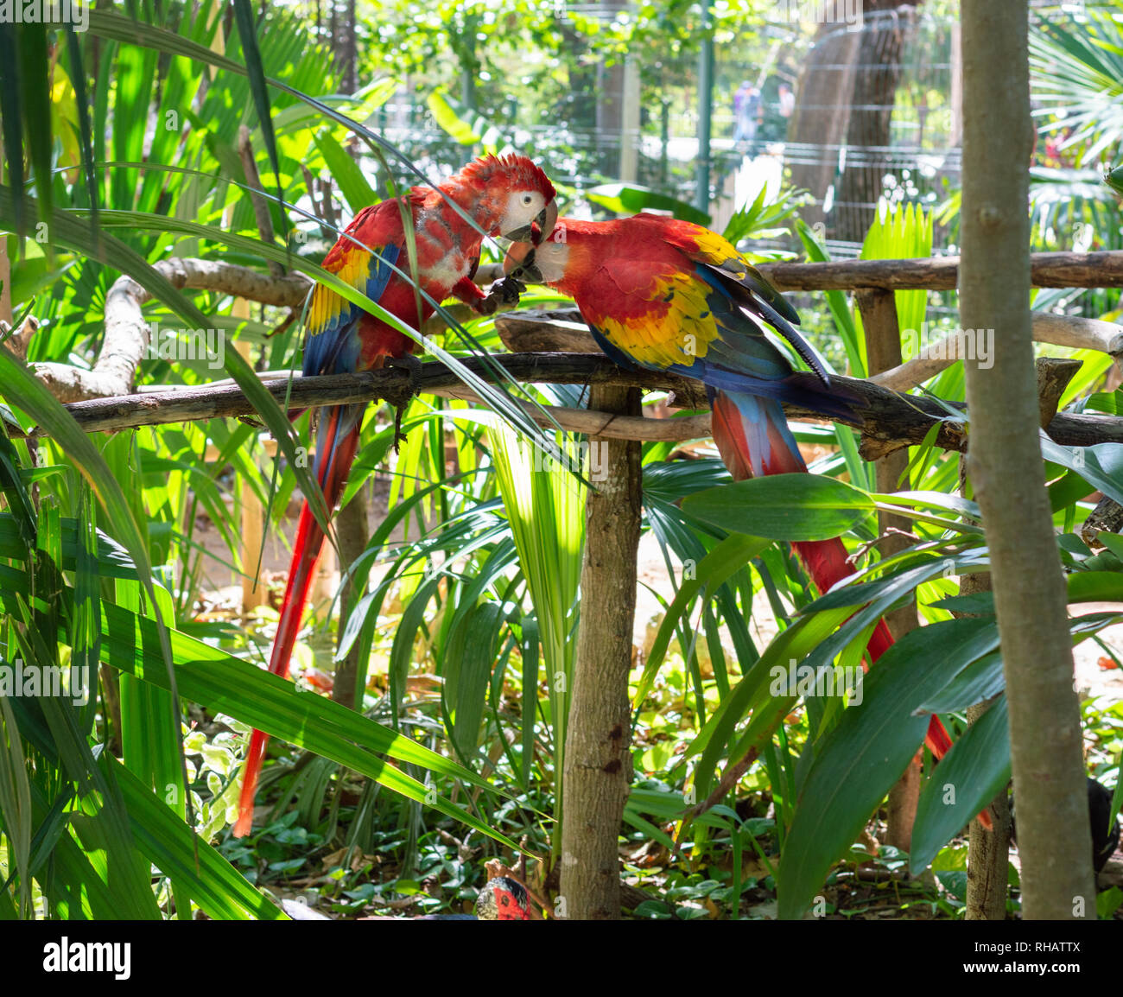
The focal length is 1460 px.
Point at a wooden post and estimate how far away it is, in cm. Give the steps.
Location: (891, 544)
Endpoints: (877, 288), (909, 850)
Apparent span = √((909 - 877)² + (850 - 288)²) = 563 px
Physical span ≈ 73.8 cm
Depth = focal length · physical span / apparent span = 1460 · 73.8 / 563 = 191.4 cm
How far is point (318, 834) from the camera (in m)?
2.141
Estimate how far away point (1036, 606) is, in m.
0.924
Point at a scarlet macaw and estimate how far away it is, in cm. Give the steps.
Location: (380, 341)
Endpoints: (234, 830), (486, 156)
Apparent span = √((486 - 234)² + (830 - 156)²) = 720 px
Physical span ≈ 78.3 cm
Depth = focal length · physical span / apparent span = 1460 · 78.3 / 720 = 158.8 cm
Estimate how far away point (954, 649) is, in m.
1.081
